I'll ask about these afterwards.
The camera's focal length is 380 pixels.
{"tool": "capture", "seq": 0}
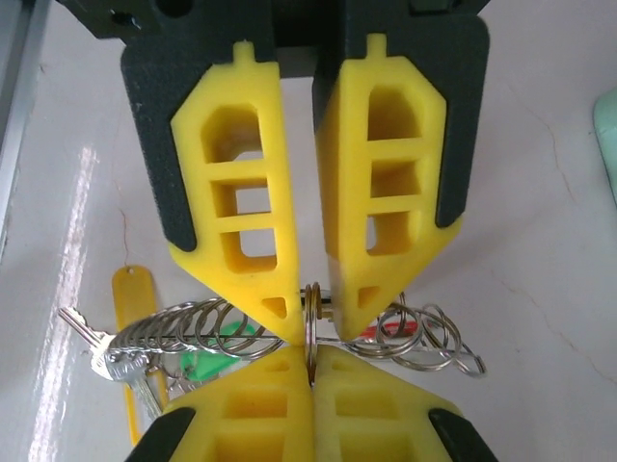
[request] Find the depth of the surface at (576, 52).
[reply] Depth: 368 millimetres.
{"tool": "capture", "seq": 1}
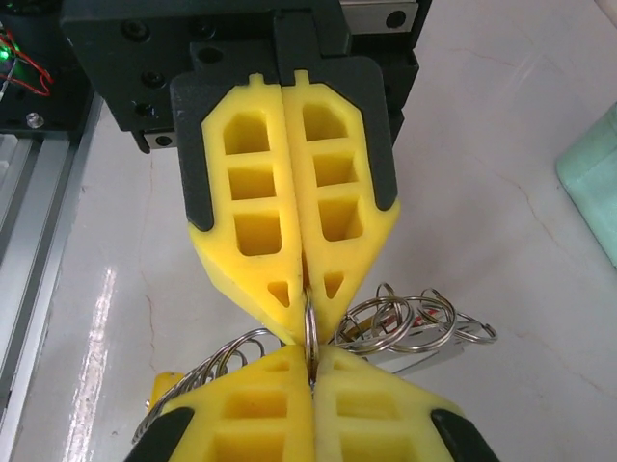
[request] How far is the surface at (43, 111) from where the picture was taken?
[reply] Roughly 329 millimetres from the viewpoint.
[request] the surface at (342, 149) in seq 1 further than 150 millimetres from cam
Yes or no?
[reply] No.
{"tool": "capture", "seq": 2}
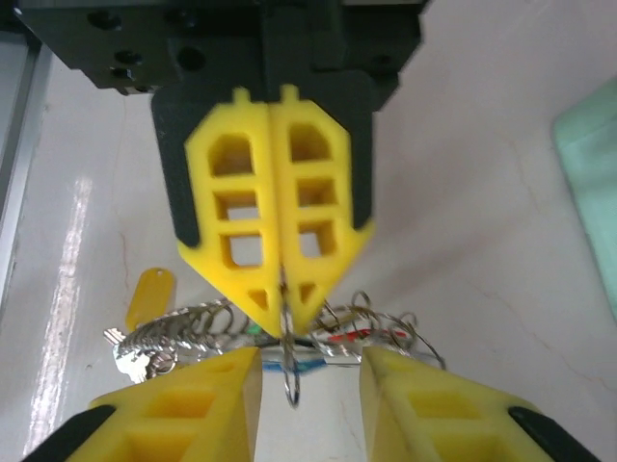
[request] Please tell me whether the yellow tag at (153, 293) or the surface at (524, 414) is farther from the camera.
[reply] The yellow tag at (153, 293) is the more distant one.
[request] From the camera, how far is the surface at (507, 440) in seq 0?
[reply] It's about 261 millimetres away.
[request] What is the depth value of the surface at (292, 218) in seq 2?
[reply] 97 millimetres, roughly.
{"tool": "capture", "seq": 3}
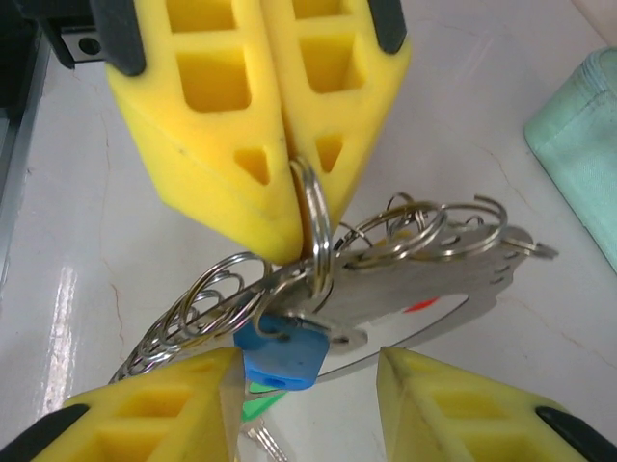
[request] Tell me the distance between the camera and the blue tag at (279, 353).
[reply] About 94 millimetres from the camera.
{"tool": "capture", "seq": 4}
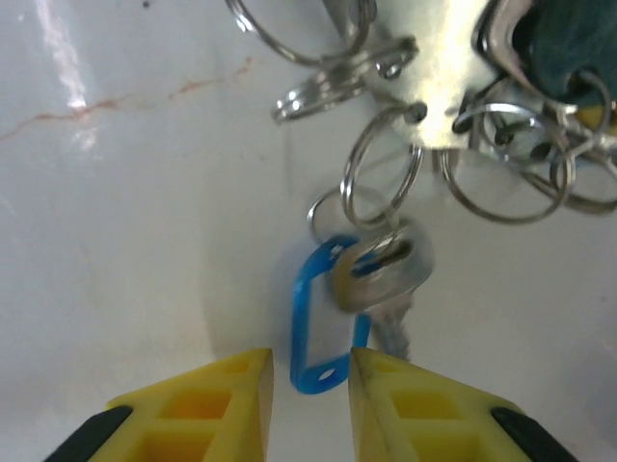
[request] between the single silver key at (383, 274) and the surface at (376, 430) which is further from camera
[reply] The single silver key at (383, 274) is further.
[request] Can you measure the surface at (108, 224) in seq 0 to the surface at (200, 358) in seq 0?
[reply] My estimate is 102 millimetres.
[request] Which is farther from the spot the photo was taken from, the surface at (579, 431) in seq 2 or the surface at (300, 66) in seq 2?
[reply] It would be the surface at (579, 431) in seq 2.
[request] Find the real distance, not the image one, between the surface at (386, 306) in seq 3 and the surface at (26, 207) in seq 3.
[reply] The distance is about 276 millimetres.
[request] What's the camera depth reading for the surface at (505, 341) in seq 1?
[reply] 294 millimetres or so.
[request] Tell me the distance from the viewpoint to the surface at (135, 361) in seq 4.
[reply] It's 98 millimetres away.
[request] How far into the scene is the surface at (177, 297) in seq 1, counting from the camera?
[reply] I'd say 275 millimetres.
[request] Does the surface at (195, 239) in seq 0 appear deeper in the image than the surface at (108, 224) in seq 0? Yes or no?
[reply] No.
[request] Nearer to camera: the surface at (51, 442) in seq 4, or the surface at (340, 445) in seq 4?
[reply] Pretty sure it's the surface at (51, 442) in seq 4.
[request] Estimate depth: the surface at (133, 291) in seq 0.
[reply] The surface at (133, 291) in seq 0 sits about 230 millimetres away.
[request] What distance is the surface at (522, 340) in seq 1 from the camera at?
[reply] I'd say 296 millimetres.
